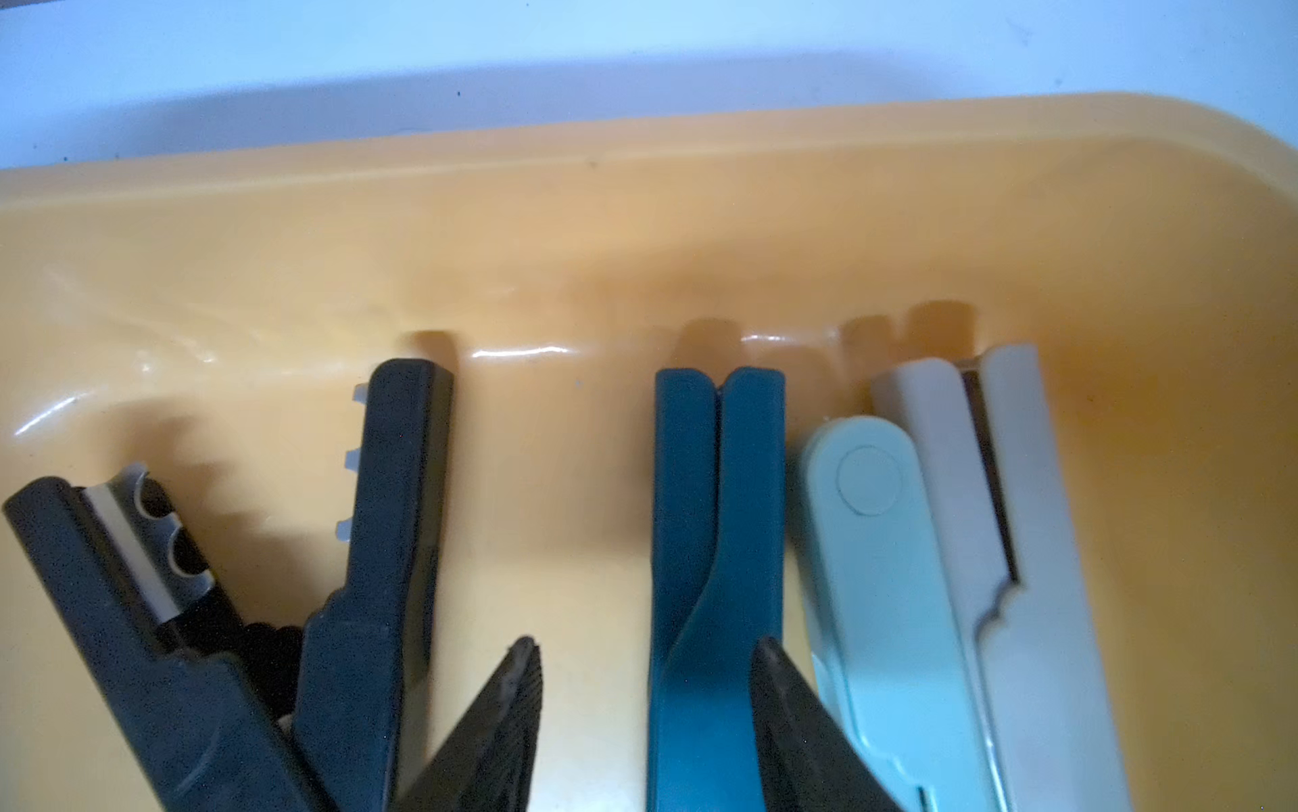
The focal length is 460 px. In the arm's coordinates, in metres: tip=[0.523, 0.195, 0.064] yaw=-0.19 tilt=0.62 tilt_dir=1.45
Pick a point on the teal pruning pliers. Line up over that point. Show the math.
Teal pruning pliers: at (717, 528)
Spot straight below the gripper: (651, 635)
Offset right in the picture ≈ 0.016 m
Offset up in the picture ≈ 0.023 m
Picture right, in the arm's axes = (cos(yaw), sin(yaw)) = (cos(-0.19), sin(-0.19)) = (0.982, -0.189)
Picture up, in the arm's axes = (-sin(yaw), cos(yaw)) = (0.189, 0.982)
Move = offset right · picture right + offset up · picture up = 0.016 · (0.982, -0.189) + 0.023 · (0.189, 0.982) = (0.020, 0.020) m
Goal = tip + move = (0.523, 0.195) + (0.020, 0.020) = (0.543, 0.215) m
Length of the move = √(0.020² + 0.020²) = 0.028 m
Lined up to begin with (within 0.02 m)? 0.028 ≥ 0.02, so no
